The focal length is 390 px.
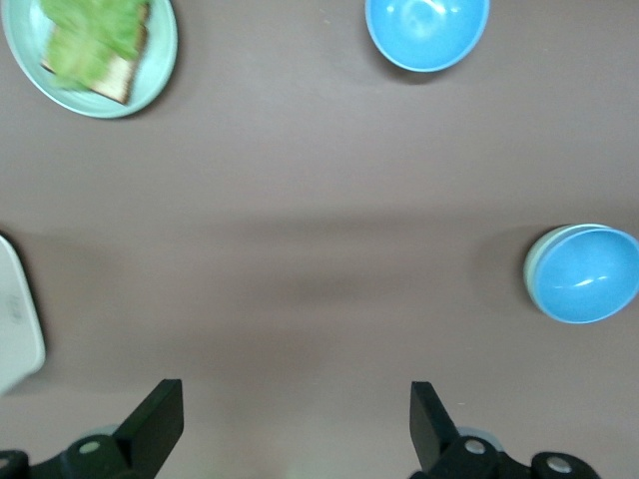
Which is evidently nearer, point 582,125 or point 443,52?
point 443,52

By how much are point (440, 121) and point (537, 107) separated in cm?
12.6

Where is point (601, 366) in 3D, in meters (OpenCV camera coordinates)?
(0.435, 0.192, 0.598)

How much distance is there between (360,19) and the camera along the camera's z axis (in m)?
0.475

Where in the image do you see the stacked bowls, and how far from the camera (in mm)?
(584,272), 537 mm

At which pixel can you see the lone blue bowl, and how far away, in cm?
(427,31), 46.9 cm

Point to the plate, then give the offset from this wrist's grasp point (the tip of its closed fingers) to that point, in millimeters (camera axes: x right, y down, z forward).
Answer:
(160, 60), offset (-192, -291, 314)

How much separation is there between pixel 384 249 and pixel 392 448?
345mm

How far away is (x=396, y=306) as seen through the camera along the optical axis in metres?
0.573

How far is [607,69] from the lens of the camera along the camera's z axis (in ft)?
1.598

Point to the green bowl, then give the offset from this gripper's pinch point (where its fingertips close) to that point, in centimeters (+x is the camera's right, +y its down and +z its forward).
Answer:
(533, 267), offset (29.4, -3.0, 35.3)

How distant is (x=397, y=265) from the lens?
0.557 m

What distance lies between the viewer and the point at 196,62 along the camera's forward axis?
19.22 inches

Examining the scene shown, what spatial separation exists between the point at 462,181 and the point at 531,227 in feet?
0.400

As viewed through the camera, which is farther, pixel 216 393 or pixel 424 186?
pixel 216 393

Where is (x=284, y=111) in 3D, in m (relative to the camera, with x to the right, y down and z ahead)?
(-0.050, -0.173, 0.503)

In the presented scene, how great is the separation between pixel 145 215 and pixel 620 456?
2.776 feet

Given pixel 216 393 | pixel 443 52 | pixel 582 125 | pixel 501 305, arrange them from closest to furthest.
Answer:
1. pixel 443 52
2. pixel 582 125
3. pixel 501 305
4. pixel 216 393

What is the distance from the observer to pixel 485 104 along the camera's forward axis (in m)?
0.499

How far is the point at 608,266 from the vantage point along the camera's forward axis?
20.66 inches

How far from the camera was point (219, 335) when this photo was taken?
58.5 centimetres
